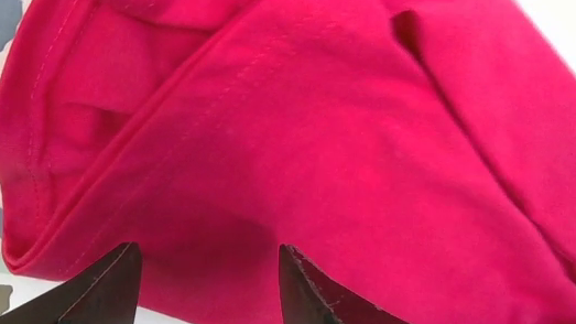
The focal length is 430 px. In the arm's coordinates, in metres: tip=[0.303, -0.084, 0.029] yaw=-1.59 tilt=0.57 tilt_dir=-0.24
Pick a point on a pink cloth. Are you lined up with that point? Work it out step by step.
Pink cloth: pixel (228, 88)
Where the gripper would land: (204, 239)
Offset right in the image ≈ 0.008 m
Offset up in the image ≈ 0.055 m
Image right, in the arm's axes = (cos(yaw), sin(yaw)) = (cos(-1.59), sin(-1.59)) = (-0.019, -1.000)
Image up, in the arm's axes = (-sin(yaw), cos(yaw)) = (1.000, -0.019)
Move = offset right × image right + offset up × image up = 0.008 × (-0.019, -1.000) + 0.055 × (1.000, -0.019) = (0.055, -0.009) m
Goal = tip + move = (0.303, -0.084) + (0.055, -0.009) = (0.358, -0.093) m
Distance to move = √(0.055² + (-0.009)²) = 0.056 m
Lined up (within 0.02 m)? 0.056 ≥ 0.02, so no
